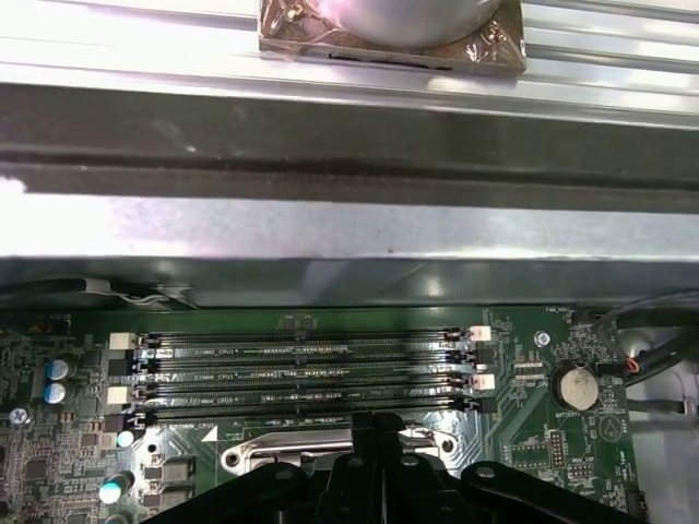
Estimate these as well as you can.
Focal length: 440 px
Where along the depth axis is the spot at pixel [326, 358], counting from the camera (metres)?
0.192 metres.
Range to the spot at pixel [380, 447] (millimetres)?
125 millimetres.
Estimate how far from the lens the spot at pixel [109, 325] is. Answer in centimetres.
18.1 centimetres.
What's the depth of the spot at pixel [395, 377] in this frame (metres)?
0.195 metres.
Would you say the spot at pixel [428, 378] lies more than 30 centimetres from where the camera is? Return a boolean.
False
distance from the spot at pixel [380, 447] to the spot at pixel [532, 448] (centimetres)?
11.3 centimetres.
